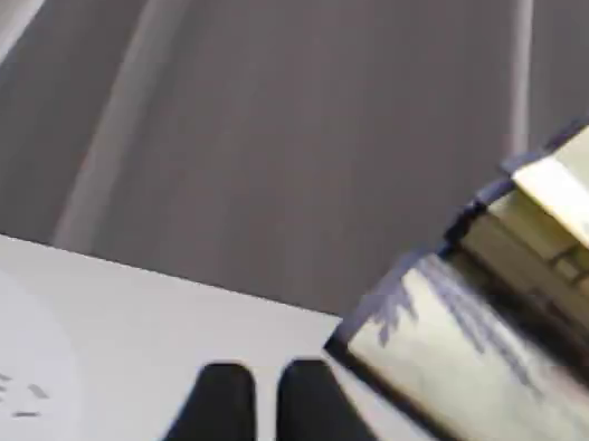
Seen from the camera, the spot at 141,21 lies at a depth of 1.05 meters.
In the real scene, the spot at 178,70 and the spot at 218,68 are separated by 0.05 meters, point to point.
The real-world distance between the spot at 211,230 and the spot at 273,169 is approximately 0.10 meters.
